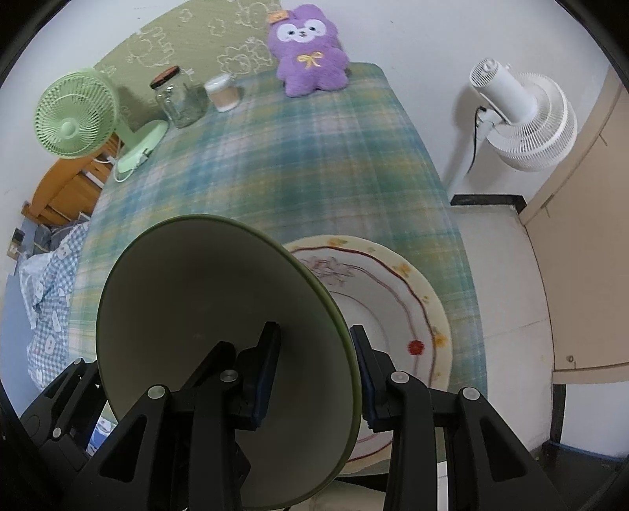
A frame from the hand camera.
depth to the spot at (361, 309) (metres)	0.205
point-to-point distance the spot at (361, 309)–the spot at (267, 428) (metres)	0.128
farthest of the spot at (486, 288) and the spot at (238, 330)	spot at (486, 288)
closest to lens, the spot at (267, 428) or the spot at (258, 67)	spot at (267, 428)
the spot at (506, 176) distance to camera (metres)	0.775
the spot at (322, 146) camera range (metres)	0.314
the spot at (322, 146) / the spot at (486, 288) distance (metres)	0.969
